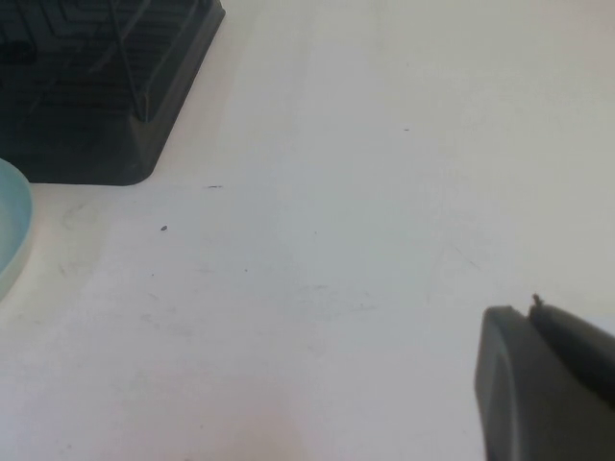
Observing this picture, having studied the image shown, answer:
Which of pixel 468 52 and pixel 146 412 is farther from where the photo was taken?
pixel 468 52

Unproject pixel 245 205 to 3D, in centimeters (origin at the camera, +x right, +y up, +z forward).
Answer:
(-3.3, 2.0, 35.3)

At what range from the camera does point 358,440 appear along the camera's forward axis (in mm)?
237

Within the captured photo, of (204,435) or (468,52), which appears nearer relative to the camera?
(204,435)

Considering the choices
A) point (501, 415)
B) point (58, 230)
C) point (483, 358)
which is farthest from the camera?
point (58, 230)

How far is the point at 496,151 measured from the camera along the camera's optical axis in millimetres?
389

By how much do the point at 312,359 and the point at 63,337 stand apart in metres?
0.12

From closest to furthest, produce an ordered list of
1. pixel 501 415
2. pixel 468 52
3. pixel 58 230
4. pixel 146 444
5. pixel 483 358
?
pixel 501 415
pixel 483 358
pixel 146 444
pixel 58 230
pixel 468 52

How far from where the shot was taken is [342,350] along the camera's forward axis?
27.0 cm

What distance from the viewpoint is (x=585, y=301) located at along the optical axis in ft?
0.95

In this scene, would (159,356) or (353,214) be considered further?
(353,214)

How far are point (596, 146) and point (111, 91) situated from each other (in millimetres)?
321

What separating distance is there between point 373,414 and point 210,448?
0.07 m

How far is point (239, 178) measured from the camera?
0.38 metres

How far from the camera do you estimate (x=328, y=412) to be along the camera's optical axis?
24.6cm

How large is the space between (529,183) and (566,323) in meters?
0.28

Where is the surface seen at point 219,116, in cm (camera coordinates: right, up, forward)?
(-6.0, 9.0, 43.4)

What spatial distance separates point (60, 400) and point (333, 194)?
190 mm

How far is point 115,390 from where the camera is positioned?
258 mm

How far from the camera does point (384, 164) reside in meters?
0.38

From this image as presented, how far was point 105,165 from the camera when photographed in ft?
1.19

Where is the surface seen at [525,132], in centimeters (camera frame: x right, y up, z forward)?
(15.6, 7.3, 40.5)

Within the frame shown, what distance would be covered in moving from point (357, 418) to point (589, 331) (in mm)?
159
